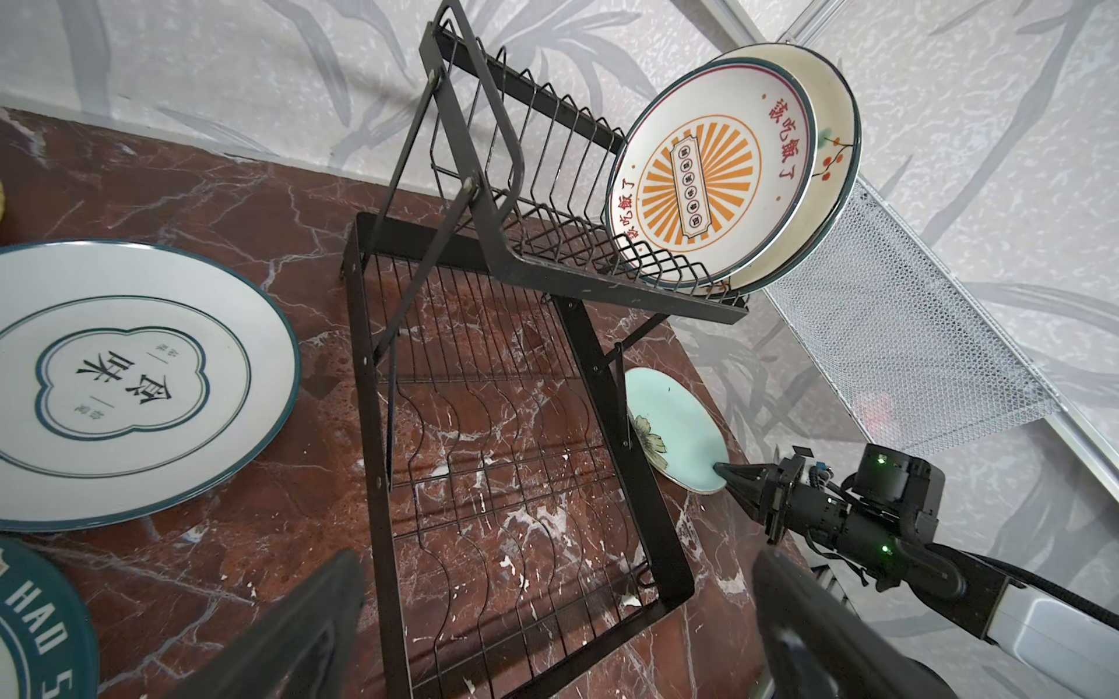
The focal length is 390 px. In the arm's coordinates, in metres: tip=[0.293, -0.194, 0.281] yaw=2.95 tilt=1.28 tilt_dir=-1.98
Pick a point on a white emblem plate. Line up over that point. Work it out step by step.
White emblem plate: at (121, 382)
Spot straight below the gripper: (320, 671)
Offset right in the image ≈ -0.182 m
Offset up in the image ≈ 0.140 m
Image right, in the arm's axes = (cos(yaw), sin(yaw)) = (cos(2.95), sin(2.95)) = (-0.982, 0.190)
Image up, in the arm's axes = (-sin(yaw), cos(yaw)) = (-0.190, -0.982)
Move = offset right × image right + offset up × image up = -0.182 × (-0.982, 0.190) + 0.140 × (-0.190, -0.982) = (0.152, -0.172) m
New position = tip + move = (0.293, -0.194) + (0.152, -0.172) = (0.445, -0.366) m
Distance to move = √(0.152² + (-0.172)²) = 0.230 m
Lined up before moving (within 0.02 m)? 0.230 ≥ 0.02, so no
